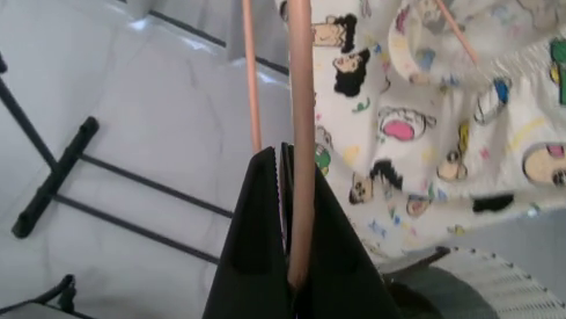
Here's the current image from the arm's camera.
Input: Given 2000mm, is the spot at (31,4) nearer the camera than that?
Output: Yes.
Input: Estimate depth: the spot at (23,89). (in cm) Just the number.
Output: 113.1
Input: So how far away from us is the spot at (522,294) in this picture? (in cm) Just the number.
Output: 79.1
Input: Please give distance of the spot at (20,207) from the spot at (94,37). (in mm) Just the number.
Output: 653
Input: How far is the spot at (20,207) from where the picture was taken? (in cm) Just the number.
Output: 97.5
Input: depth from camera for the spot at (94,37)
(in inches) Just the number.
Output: 50.6
